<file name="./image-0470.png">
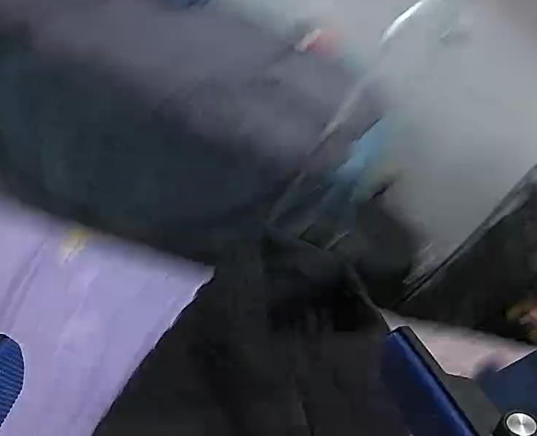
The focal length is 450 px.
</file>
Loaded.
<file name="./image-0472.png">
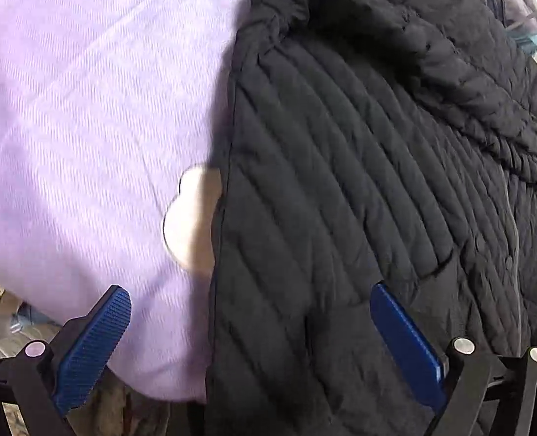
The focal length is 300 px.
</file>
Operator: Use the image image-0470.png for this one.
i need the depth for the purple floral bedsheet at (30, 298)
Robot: I'd estimate 0.512 m.
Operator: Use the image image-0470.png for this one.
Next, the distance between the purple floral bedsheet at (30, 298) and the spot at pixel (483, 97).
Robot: The distance is about 1.387 m.
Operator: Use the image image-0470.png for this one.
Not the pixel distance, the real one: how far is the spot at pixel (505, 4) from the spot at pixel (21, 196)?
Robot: approx 1.665 m
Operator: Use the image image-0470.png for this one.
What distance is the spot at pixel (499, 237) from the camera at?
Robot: 1.235 m, roughly.
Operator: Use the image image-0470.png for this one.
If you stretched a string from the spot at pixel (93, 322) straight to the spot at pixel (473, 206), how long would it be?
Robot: Around 1.370 m, point to point.
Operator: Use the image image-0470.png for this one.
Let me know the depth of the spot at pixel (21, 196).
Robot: Its depth is about 1.300 m.
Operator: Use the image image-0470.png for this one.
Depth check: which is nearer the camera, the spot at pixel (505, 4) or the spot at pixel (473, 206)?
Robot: The closer one is the spot at pixel (505, 4).
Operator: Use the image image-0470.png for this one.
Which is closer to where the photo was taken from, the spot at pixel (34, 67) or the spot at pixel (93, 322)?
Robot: The closer one is the spot at pixel (93, 322).
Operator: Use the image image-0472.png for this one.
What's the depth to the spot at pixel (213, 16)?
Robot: Close to 0.192 m.
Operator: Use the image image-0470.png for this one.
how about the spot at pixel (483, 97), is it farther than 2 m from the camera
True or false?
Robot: false
